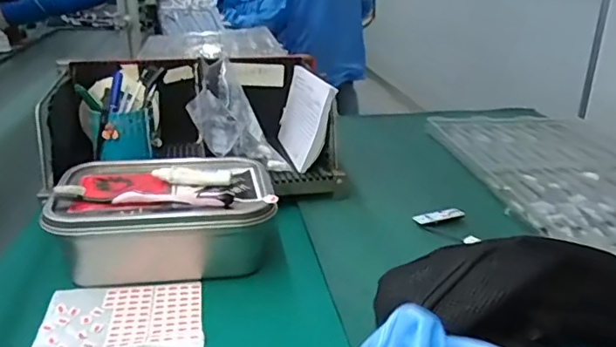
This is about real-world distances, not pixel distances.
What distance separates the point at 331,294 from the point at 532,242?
220mm

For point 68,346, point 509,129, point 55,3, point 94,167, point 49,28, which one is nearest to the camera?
point 68,346

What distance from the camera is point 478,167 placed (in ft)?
2.793

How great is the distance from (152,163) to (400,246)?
32.7 cm

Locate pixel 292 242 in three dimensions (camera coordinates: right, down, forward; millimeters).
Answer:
(-19, 87, 680)

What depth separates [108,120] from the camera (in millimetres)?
735

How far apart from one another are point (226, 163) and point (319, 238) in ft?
0.509

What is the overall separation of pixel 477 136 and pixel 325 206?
39.3 cm

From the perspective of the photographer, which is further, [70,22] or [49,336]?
[70,22]

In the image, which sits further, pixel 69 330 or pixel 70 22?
pixel 70 22

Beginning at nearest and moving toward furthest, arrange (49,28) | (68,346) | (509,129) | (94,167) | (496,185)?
1. (68,346)
2. (94,167)
3. (496,185)
4. (509,129)
5. (49,28)

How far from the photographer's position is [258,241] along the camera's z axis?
62.9cm

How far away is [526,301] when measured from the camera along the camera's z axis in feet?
1.505

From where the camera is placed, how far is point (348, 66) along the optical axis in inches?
107.67

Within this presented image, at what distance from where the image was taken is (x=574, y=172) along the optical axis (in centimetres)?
83.6

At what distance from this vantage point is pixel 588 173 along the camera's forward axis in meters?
0.830

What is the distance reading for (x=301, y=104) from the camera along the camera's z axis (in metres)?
0.862

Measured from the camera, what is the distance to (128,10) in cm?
124.5

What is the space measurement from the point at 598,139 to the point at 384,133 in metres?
0.391

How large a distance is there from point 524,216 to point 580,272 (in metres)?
0.251

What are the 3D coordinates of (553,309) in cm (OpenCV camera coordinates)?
(21.0, 11.6, 46.2)

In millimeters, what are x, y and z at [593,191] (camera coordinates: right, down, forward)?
(415, 26, 783)

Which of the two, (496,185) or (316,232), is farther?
(496,185)
